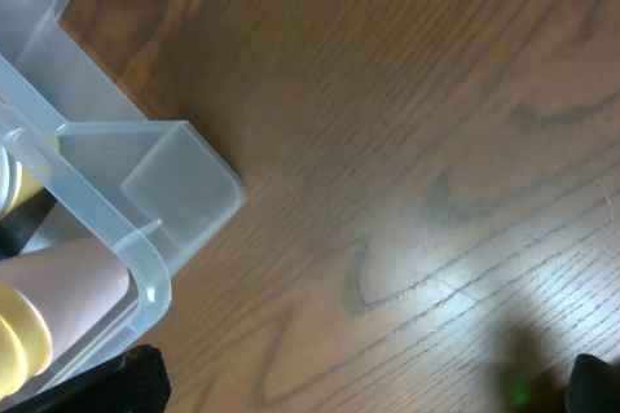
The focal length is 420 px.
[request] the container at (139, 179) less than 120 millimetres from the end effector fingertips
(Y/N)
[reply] N
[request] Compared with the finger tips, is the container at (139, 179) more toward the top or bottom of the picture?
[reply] top
